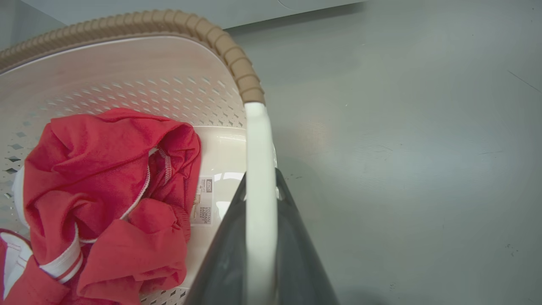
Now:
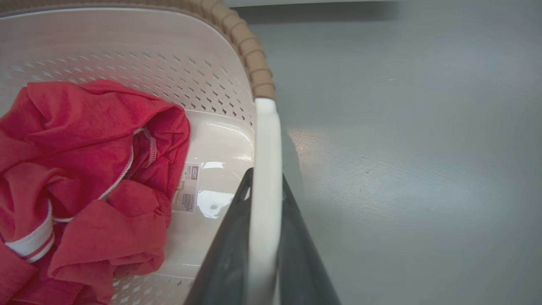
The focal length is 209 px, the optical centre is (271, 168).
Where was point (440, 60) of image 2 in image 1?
[427, 23]
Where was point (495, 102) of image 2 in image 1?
[472, 46]
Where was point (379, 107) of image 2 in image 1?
[383, 60]
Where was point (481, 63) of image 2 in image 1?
[458, 20]
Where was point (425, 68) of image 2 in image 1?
[416, 30]
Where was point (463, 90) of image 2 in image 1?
[446, 41]
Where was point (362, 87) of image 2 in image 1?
[370, 49]
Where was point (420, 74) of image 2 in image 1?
[412, 35]
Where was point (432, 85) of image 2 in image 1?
[422, 41]
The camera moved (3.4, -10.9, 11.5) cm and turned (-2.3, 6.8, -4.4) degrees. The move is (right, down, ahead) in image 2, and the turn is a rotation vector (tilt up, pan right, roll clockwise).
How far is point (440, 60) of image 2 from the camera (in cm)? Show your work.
In image 1: (427, 23)
Lens distortion: too large to triangulate
Depth ≈ 25.3 cm
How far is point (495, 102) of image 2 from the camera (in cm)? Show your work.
In image 1: (472, 46)
Lens distortion: too large to triangulate
Depth ≈ 23.8 cm
